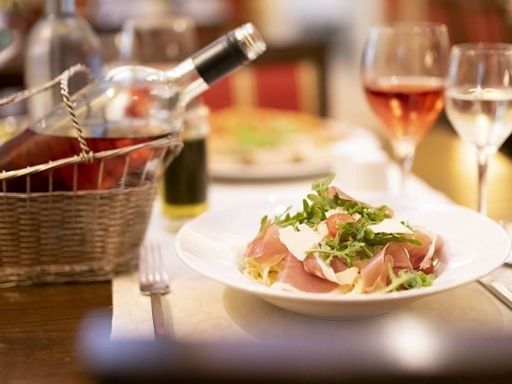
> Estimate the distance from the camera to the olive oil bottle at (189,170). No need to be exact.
4 ft.
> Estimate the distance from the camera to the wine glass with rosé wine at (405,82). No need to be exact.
4 ft.
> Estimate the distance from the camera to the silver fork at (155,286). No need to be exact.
3 ft.
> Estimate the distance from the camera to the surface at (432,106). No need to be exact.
4 ft.
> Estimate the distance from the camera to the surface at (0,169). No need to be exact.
3 ft.
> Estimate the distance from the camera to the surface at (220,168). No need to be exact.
5 ft.
